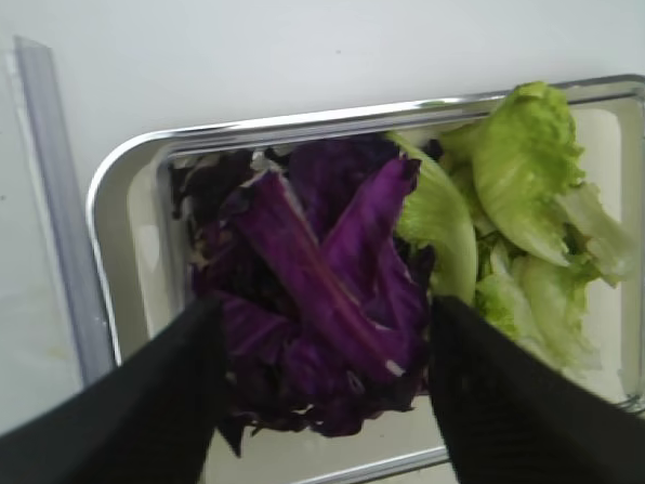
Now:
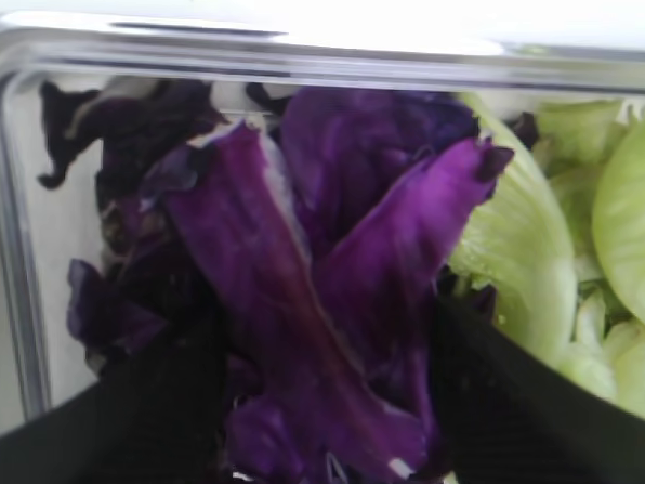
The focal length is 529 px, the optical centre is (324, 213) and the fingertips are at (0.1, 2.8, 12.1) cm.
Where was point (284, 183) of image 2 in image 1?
[296, 199]
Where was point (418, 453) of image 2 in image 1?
[403, 356]
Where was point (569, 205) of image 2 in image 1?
[467, 189]
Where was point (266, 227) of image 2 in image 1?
[290, 224]
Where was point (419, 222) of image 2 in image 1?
[375, 209]
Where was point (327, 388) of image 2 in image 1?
[338, 316]
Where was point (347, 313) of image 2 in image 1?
[344, 270]
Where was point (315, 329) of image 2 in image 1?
[326, 280]
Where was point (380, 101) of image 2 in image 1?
[342, 145]
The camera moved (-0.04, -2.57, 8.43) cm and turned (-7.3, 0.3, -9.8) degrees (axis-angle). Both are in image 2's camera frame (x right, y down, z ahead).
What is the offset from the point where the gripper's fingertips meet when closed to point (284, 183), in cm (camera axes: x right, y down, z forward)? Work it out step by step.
Match in image 1: (296, 199)
Lens distortion: small
With the camera's turn undone = (296, 199) rotated by (7.3, -0.3, 9.8) degrees = (302, 126)
Parallax in y = 126 - 183 = -57 px
Pixels from centre = 126 - 213 = -87 px
Depth = (focal length * move down - pixels from centre * move ahead) / parallax = (529 * (-2.57) - (-87) * 8.43) / (-57) = (-1359.53 - (-733.41)) / (-57) = -626.12 / (-57) = 11.0 cm
Right of the camera = (x - centre x) * depth / focal length = (284 - 324) * 11.0 / 529 = -0.8 cm
Down from the camera = (y - centre y) * depth / focal length = (183 - 213) * 11.0 / 529 = -0.6 cm
From the fingertips = (right, down, depth) - fingertips = (-0.8, -0.6, 11.0) - (0.1, 2.8, 12.1) = (-0.9, -3.4, -1.1) cm
If I closed now, would that point be between the fingertips? no
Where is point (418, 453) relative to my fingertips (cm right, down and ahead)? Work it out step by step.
Match in image 1: (403, 356)
Lens distortion: small
With the camera's turn undone = (403, 356) rotated by (7.3, -0.3, 9.8) degrees = (379, 297)
Parallax in y = 297 - 453 = -156 px
Pixels from centre = 297 - 213 = 84 px
Depth = (focal length * move down - pixels from centre * move ahead) / parallax = (529 * (-2.57) - 84 * 8.43) / (-156) = (-1359.53 - 708.12) / (-156) = -2067.65 / (-156) = 13.3 cm
Right of the camera = (x - centre x) * depth / focal length = (418 - 324) * 13.3 / 529 = 2.4 cm
Down from the camera = (y - centre y) * depth / focal length = (453 - 213) * 13.3 / 529 = 6.0 cm
From the fingertips = (right, down, depth) - fingertips = (2.4, 6.0, 13.3) - (0.1, 2.8, 12.1) = (2.3, 3.2, 1.2) cm
If I closed now, would that point be between the fingertips? no
